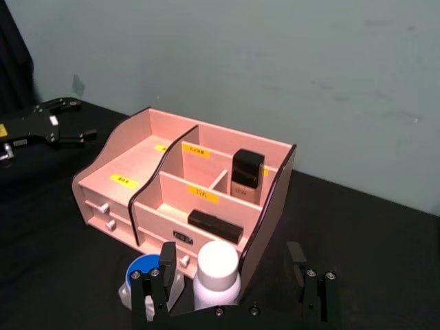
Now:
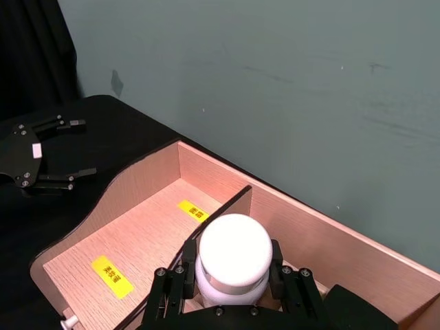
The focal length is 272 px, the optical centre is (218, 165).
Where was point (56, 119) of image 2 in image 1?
[58, 102]
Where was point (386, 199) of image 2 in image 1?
[281, 135]
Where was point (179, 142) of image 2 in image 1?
[150, 109]
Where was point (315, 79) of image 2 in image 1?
[229, 65]
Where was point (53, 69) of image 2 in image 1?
[13, 78]
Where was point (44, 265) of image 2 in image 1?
[79, 182]
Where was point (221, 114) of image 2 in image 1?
[171, 98]
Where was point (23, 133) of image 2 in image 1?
[40, 110]
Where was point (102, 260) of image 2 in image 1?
[115, 176]
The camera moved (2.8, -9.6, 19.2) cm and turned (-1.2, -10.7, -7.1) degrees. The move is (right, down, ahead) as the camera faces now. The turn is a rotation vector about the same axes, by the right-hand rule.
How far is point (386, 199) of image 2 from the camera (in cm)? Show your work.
Same point in image 1: (281, 135)
Lens distortion: small
With the camera's turn undone = (281, 135) rotated by (1.2, 10.7, 7.1) degrees = (342, 139)
Disparity in y = 139 - 199 = -60 px
Pixels from centre = 139 - 165 = -26 px
Depth = (focal length * move down - pixels from centre * move ahead) / disparity = (272 * (-9.6) - (-26) * 19.2) / (-60) = (-2611.2 - (-499.2)) / (-60) = -2112 / (-60) = 35.2 cm
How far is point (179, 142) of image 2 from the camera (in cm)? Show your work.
Same point in image 1: (150, 109)
Lens distortion: small
With the camera's turn undone = (150, 109) rotated by (1.2, 10.7, 7.1) degrees = (209, 100)
Disparity in y = 100 - 142 = -42 px
Pixels from centre = 100 - 165 = -65 px
Depth = (focal length * move down - pixels from centre * move ahead) / disparity = (272 * (-9.6) - (-65) * 19.2) / (-42) = (-2611.2 - (-1248)) / (-42) = -1363.2 / (-42) = 32.5 cm
